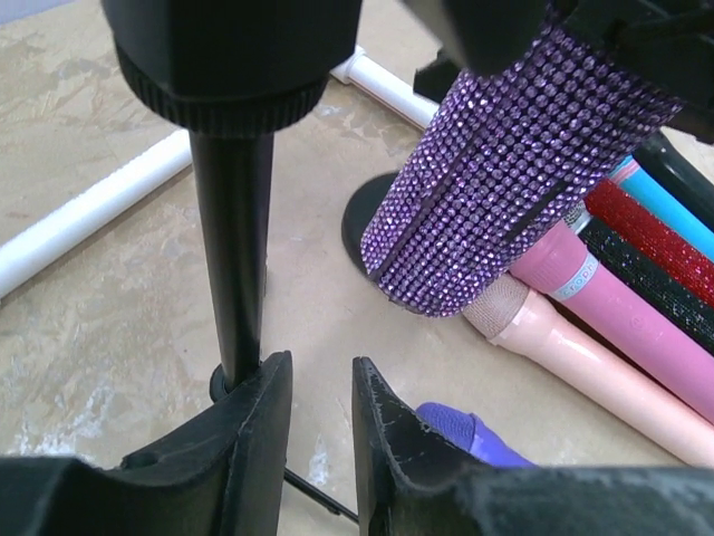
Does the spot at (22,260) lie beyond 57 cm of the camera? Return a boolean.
False
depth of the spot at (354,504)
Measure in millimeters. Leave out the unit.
283
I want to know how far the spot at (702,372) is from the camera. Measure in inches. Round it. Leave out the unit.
12
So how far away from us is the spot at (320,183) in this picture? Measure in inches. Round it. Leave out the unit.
15
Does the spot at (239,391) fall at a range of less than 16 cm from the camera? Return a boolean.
True
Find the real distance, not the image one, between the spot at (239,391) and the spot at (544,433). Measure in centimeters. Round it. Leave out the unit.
28
